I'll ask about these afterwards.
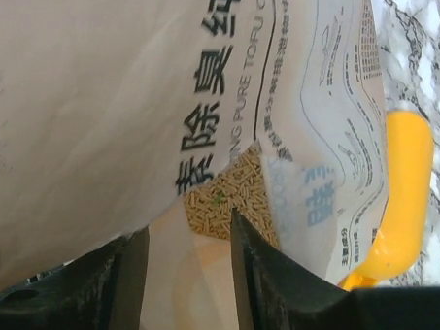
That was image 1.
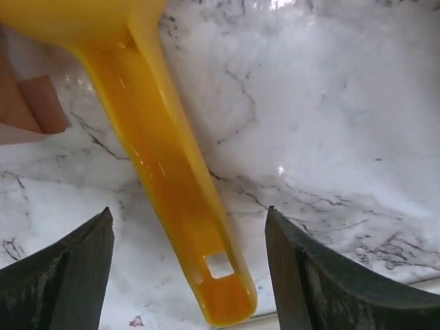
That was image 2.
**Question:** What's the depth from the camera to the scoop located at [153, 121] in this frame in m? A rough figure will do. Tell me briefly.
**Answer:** Roughly 0.13 m from the viewpoint.

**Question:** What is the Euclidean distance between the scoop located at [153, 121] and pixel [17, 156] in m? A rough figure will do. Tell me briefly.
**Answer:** Close to 0.06 m.

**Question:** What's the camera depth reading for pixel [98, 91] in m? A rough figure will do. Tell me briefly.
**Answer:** Estimated at 0.12 m.

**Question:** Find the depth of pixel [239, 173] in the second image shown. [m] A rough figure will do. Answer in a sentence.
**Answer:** That's 0.16 m.

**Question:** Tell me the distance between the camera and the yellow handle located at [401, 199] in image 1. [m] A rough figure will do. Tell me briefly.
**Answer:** Maybe 0.25 m.

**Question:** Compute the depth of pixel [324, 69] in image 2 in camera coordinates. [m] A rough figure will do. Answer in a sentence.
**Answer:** That's 0.14 m.

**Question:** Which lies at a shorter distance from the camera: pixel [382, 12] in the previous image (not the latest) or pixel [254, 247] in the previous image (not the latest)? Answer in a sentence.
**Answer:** It's pixel [254, 247] in the previous image (not the latest).

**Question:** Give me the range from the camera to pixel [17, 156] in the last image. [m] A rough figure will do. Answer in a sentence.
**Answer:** I'd estimate 0.15 m.

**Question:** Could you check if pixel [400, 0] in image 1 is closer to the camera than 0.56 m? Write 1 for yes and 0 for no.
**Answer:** 1

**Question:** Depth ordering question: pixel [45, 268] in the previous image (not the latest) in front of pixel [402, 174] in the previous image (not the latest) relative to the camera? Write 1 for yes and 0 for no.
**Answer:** 1

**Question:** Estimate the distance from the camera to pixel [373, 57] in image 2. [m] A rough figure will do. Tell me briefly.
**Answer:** Estimated at 0.14 m.

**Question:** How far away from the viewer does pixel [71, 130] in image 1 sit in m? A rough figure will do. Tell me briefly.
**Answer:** Roughly 0.08 m.

